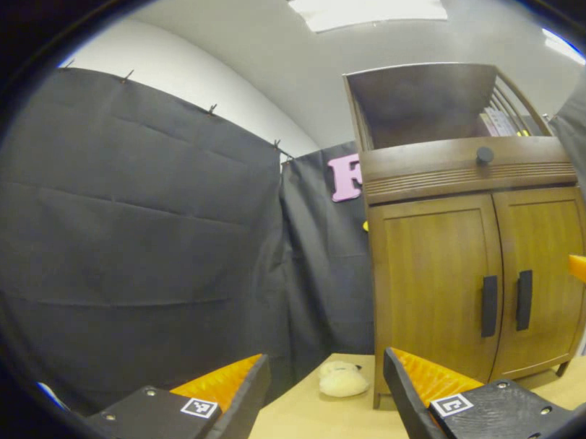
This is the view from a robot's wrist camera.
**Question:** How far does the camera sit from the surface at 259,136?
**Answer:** 184.0 cm

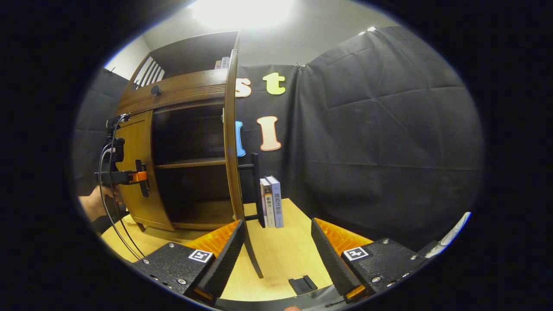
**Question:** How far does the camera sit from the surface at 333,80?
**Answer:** 13.0 cm

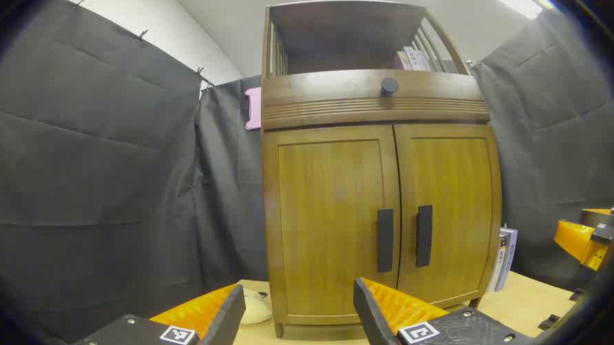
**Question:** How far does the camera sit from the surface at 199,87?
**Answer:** 157.1 cm

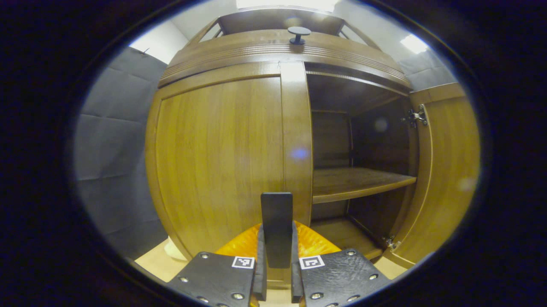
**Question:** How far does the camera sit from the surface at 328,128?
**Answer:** 51.3 cm

